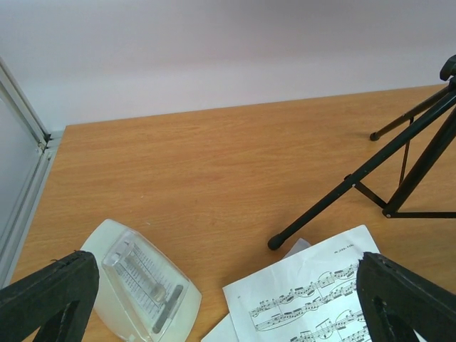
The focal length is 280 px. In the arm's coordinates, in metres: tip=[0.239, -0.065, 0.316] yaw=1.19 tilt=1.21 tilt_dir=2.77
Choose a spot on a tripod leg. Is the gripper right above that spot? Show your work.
Tripod leg: at (447, 102)
Spot straight below the gripper: below the picture
Offset right in the picture ≈ 0.225 m
Offset up in the picture ≈ 0.212 m
Picture right, in the arm's axes = (cos(yaw), sin(yaw)) = (cos(1.19), sin(1.19)) = (0.372, 0.928)
Picture up, in the arm's axes = (-sin(yaw), cos(yaw)) = (-0.928, 0.372)
Move = offset right × picture right + offset up × picture up = 0.225 × (0.372, 0.928) + 0.212 × (-0.928, 0.372) = (-0.113, 0.288) m
New position = tip + move = (0.239, -0.065) + (-0.113, 0.288) = (0.126, 0.223) m
Distance to move = √((-0.113)² + 0.288²) = 0.309 m
Lined up (within 0.02 m)? 0.309 ≥ 0.02, so no
